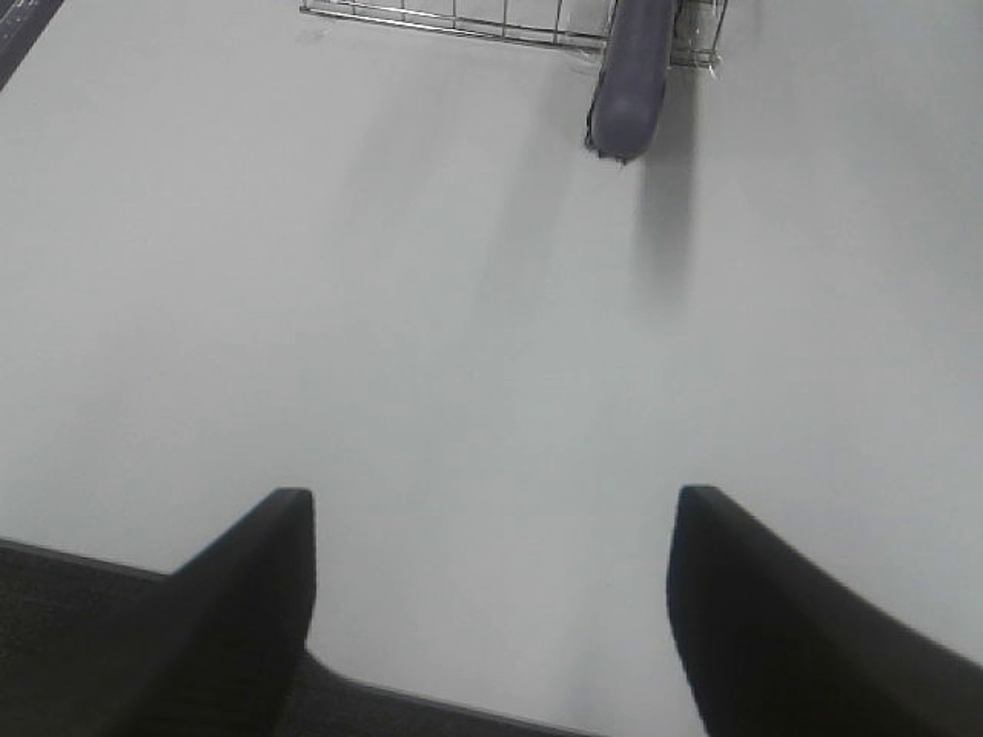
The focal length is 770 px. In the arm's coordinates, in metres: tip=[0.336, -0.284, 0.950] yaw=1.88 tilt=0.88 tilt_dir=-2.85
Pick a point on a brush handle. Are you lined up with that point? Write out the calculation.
Brush handle: pixel (633, 77)
Where the gripper would land if it went straight down: (471, 690)
Gap right in the picture: about 0.064 m
Gap up in the picture: about 0.221 m
Picture right, in the arm's axes = (cos(yaw), sin(yaw)) = (cos(1.88), sin(1.88)) = (-0.304, 0.953)
Picture up, in the arm's axes = (-sin(yaw), cos(yaw)) = (-0.953, -0.304)
Move = gap right * picture right + gap up * picture up = 0.064 * (-0.304, 0.953) + 0.221 * (-0.953, -0.304) = (-0.230, -0.006) m
Target = tip + move = (0.336, -0.284) + (-0.230, -0.006) = (0.106, -0.290) m
Length of the move = sqrt((-0.230)^2 + (-0.006)^2) = 0.230 m
Lined up (within 0.02 m)? 0.230 >= 0.02, so no
